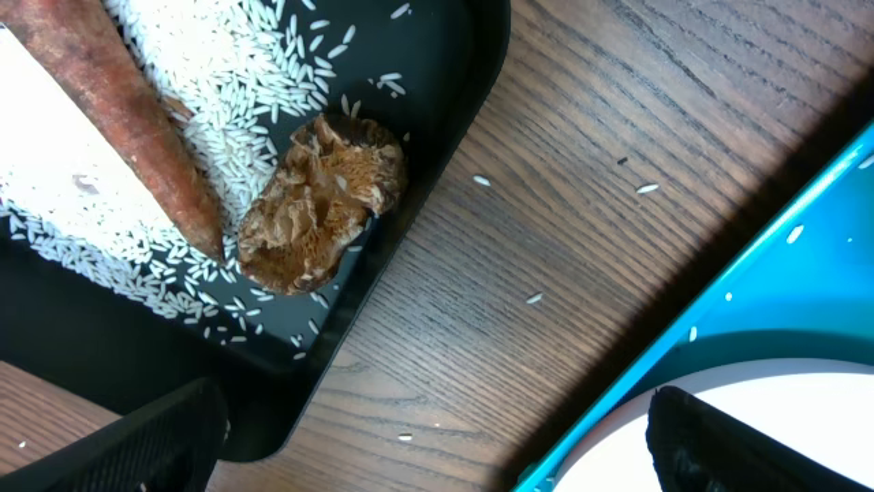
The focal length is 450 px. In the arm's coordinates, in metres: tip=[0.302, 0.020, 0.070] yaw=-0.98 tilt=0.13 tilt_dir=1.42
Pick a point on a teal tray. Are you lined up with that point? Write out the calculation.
Teal tray: pixel (784, 306)
Going straight down, the gripper lands at: (455, 262)
Offset right in the image ≈ 0.118 m
Offset up in the image ≈ -0.011 m
Image right, in the arm's axes = (cos(yaw), sin(yaw)) = (cos(-0.98), sin(-0.98)) = (0.557, -0.830)
Image up, in the arm's axes = (-sin(yaw), cos(yaw)) = (0.830, 0.557)
Move = offset right · image right + offset up · image up = 0.118 · (0.557, -0.830) + (-0.011) · (0.830, 0.557) = (0.057, -0.104) m
Target = tip + move = (0.302, 0.020) + (0.057, -0.104) = (0.359, -0.084) m
Length of the move = √(0.057² + (-0.104)²) = 0.119 m
Lined up (within 0.02 m)? 0.119 ≥ 0.02, so no
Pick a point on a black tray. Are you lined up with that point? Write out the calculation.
Black tray: pixel (86, 339)
Going straight down, the gripper lands at: (455, 262)
Offset right in the image ≈ -0.144 m
Offset up in the image ≈ -0.031 m
Image right, in the arm's axes = (cos(yaw), sin(yaw)) = (cos(-0.98), sin(-0.98)) = (0.557, -0.830)
Image up, in the arm's axes = (-sin(yaw), cos(yaw)) = (0.830, 0.557)
Move = offset right · image right + offset up · image up = -0.144 · (0.557, -0.830) + (-0.031) · (0.830, 0.557) = (-0.106, 0.102) m
Target = tip + move = (0.302, 0.020) + (-0.106, 0.102) = (0.196, 0.122) m
Length of the move = √((-0.106)² + 0.102²) = 0.147 m
Lined up (within 0.02 m)? 0.147 ≥ 0.02, so no
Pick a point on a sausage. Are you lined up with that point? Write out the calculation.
Sausage: pixel (64, 32)
Going straight down, the gripper lands at: (455, 262)
Offset right in the image ≈ -0.113 m
Offset up in the image ≈ 0.077 m
Image right, in the arm's axes = (cos(yaw), sin(yaw)) = (cos(-0.98), sin(-0.98)) = (0.557, -0.830)
Image up, in the arm's axes = (-sin(yaw), cos(yaw)) = (0.830, 0.557)
Move = offset right · image right + offset up · image up = -0.113 · (0.557, -0.830) + 0.077 · (0.830, 0.557) = (0.001, 0.137) m
Target = tip + move = (0.302, 0.020) + (0.001, 0.137) = (0.303, 0.157) m
Length of the move = √(0.001² + 0.137²) = 0.137 m
Lined up (within 0.02 m)? 0.137 ≥ 0.02, so no
